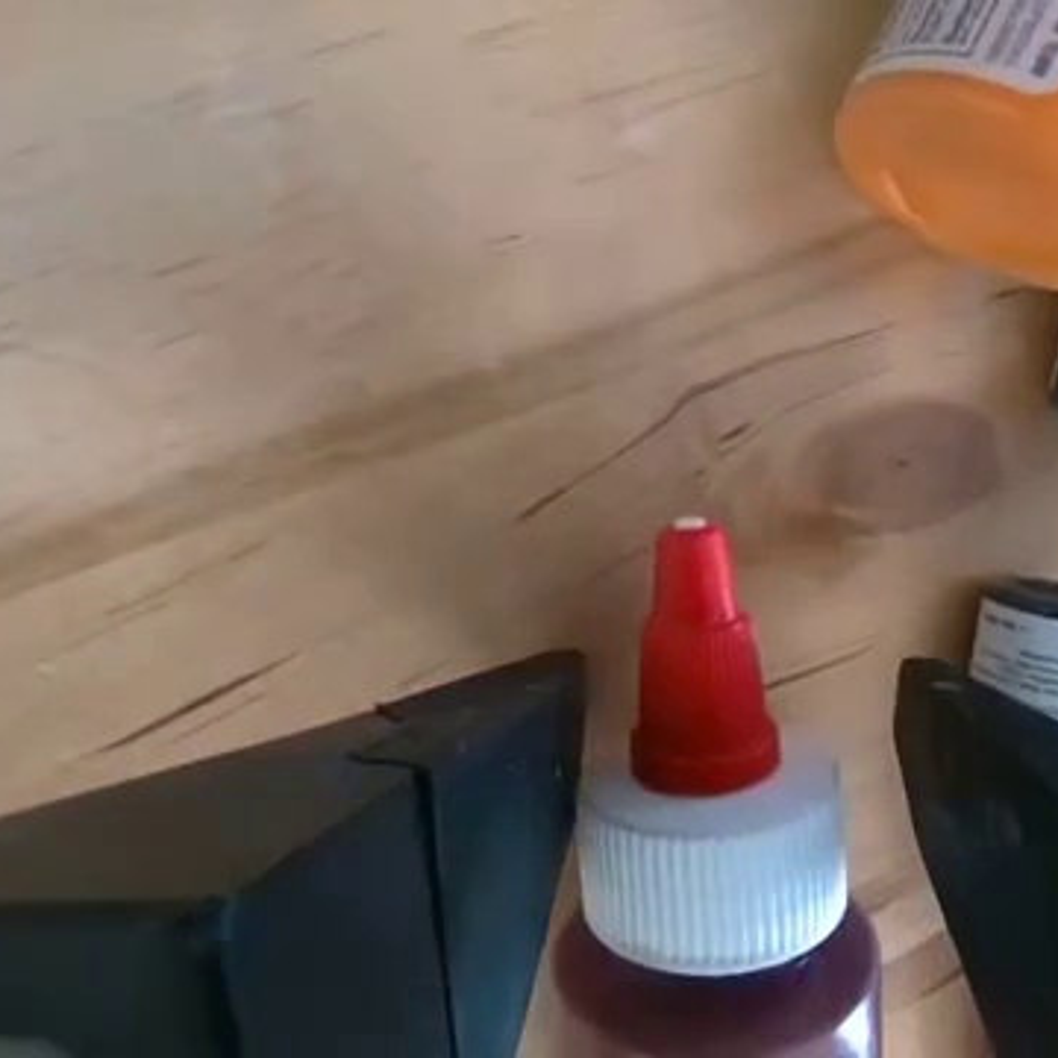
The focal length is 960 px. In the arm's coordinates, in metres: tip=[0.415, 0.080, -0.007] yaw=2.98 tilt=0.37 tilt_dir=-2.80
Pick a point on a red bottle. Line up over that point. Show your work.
Red bottle: at (703, 856)
Spot straight below the gripper: (753, 692)
Gap right in the image ≈ -0.015 m
Gap up in the image ≈ -0.005 m
Image right, in the arm's axes = (cos(yaw), sin(yaw)) = (cos(2.98), sin(2.98)) = (-0.987, 0.161)
Image up, in the arm's axes = (-sin(yaw), cos(yaw)) = (-0.161, -0.987)
Move = gap right · image right + gap up · image up = -0.015 · (-0.987, 0.161) + (-0.005) · (-0.161, -0.987) = (0.016, 0.003) m
New position = tip + move = (0.415, 0.080) + (0.016, 0.003) = (0.431, 0.083) m
Length of the move = √(0.016² + 0.003²) = 0.016 m
Lined up to begin with (within 0.02 m)? 0.016 < 0.02, so yes
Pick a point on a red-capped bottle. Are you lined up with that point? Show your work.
Red-capped bottle: at (703, 794)
Spot straight below the gripper: (753, 692)
Gap right in the image ≈ -0.014 m
Gap up in the image ≈ -0.001 m
Image right, in the arm's axes = (cos(yaw), sin(yaw)) = (cos(2.98), sin(2.98)) = (-0.987, 0.161)
Image up, in the arm's axes = (-sin(yaw), cos(yaw)) = (-0.161, -0.987)
Move = gap right · image right + gap up · image up = -0.014 · (-0.987, 0.161) + (-0.001) · (-0.161, -0.987) = (0.014, -0.001) m
New position = tip + move = (0.415, 0.080) + (0.014, -0.001) = (0.429, 0.079) m
Length of the move = √(0.014² + (-0.001)²) = 0.014 m
Lined up (within 0.02 m)? 0.014 < 0.02, so yes
